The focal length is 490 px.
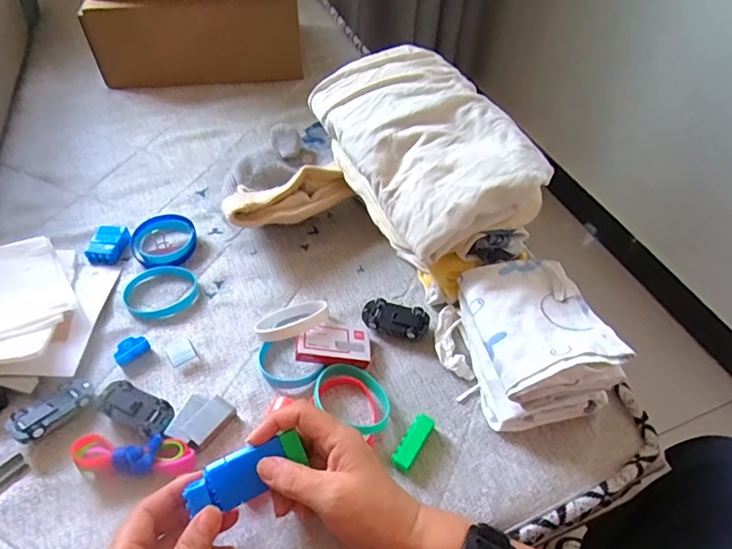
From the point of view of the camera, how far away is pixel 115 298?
497 mm

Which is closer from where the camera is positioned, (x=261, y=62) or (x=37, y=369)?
(x=37, y=369)

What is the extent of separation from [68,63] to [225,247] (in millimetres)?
533

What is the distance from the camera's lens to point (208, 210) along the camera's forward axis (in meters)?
0.590

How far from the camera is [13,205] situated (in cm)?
58.7

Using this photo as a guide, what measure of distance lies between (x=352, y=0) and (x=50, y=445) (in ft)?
3.768

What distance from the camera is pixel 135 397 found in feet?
1.356

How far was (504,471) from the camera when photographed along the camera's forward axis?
1.313ft

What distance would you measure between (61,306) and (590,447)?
49.3 cm

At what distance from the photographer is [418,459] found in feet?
1.337

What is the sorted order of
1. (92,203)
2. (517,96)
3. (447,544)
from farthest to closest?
(517,96) > (92,203) > (447,544)

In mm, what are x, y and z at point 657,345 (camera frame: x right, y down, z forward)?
(581, 141, 971)

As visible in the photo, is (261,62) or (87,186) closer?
(87,186)

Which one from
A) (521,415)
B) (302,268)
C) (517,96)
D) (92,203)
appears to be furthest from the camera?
(517,96)

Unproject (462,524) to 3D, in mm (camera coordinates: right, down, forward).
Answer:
(66, 170, 331)

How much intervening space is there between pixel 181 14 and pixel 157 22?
36mm

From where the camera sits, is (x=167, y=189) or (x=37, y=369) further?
(x=167, y=189)

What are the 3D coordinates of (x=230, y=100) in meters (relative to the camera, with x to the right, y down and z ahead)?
(-0.211, -0.270, 0.756)

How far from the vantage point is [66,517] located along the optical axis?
14.49 inches

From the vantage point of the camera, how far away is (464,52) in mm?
1452

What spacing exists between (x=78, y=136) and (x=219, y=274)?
0.346 metres

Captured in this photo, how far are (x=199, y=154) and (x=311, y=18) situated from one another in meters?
0.464

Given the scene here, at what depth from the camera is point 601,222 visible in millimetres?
1188
